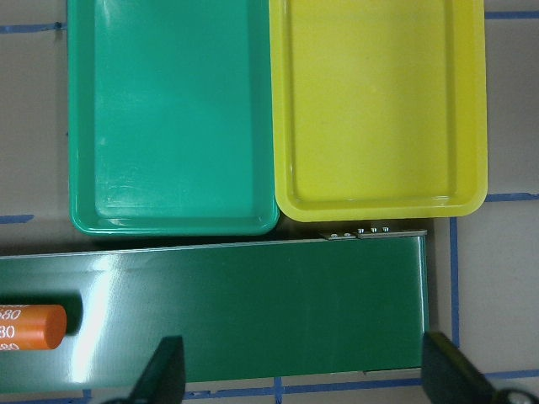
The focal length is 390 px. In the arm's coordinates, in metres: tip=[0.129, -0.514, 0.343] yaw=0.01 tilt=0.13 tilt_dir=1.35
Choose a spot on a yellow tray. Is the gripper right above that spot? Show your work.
Yellow tray: at (381, 92)
Going straight down, the gripper lands at: (275, 263)
Error right in the picture ≈ 0.143 m
Error up in the picture ≈ 0.212 m
Picture right, in the arm's axes = (cos(yaw), sin(yaw)) = (cos(0.01), sin(0.01)) = (1.000, 0.010)
Picture up, in the arm's axes = (-sin(yaw), cos(yaw)) = (-0.010, 1.000)
Move = error right * picture right + error up * picture up = 0.143 * (1.000, 0.010) + 0.212 * (-0.010, 1.000) = (0.141, 0.213) m
Goal = tip + move = (0.129, -0.514) + (0.141, 0.213) = (0.270, -0.301) m
Distance to move = sqrt(0.141^2 + 0.213^2) = 0.255 m
Lined up (within 0.02 m)? 0.255 >= 0.02, so no
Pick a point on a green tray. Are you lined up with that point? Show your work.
Green tray: at (171, 147)
Going straight down, the gripper lands at: (275, 263)
Error right in the picture ≈ -0.128 m
Error up in the picture ≈ 0.142 m
Picture right, in the arm's axes = (cos(yaw), sin(yaw)) = (cos(0.01), sin(0.01)) = (1.000, 0.010)
Picture up, in the arm's axes = (-sin(yaw), cos(yaw)) = (-0.010, 1.000)
Move = error right * picture right + error up * picture up = -0.128 * (1.000, 0.010) + 0.142 * (-0.010, 1.000) = (-0.129, 0.141) m
Goal = tip + move = (0.129, -0.514) + (-0.129, 0.141) = (0.000, -0.373) m
Distance to move = sqrt((-0.129)^2 + 0.141^2) = 0.191 m
Lined up (within 0.02 m)? 0.191 >= 0.02, so no
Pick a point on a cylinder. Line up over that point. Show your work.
Cylinder: at (30, 327)
Going straight down, the gripper lands at: (275, 263)
Error right in the picture ≈ -0.256 m
Error up in the picture ≈ -0.058 m
Picture right, in the arm's axes = (cos(yaw), sin(yaw)) = (cos(0.01), sin(0.01)) = (1.000, 0.010)
Picture up, in the arm's axes = (-sin(yaw), cos(yaw)) = (-0.010, 1.000)
Move = error right * picture right + error up * picture up = -0.256 * (1.000, 0.010) + (-0.058) * (-0.010, 1.000) = (-0.255, -0.061) m
Goal = tip + move = (0.129, -0.514) + (-0.255, -0.061) = (-0.126, -0.575) m
Distance to move = sqrt((-0.255)^2 + (-0.061)^2) = 0.262 m
Already lined up (within 0.02 m)? 0.262 >= 0.02, so no
